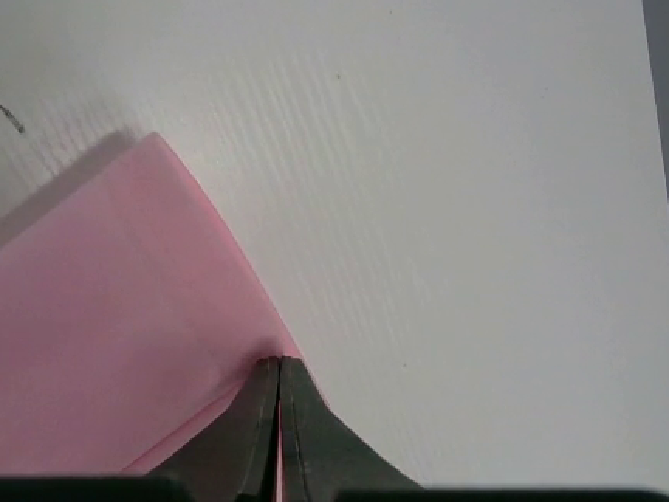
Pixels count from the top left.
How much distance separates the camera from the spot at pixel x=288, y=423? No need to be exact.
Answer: 10 centimeters.
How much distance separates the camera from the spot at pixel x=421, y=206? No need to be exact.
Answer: 26 centimeters.
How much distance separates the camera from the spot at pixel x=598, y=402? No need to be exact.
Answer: 35 centimeters.
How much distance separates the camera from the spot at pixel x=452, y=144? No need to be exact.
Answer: 27 centimeters.
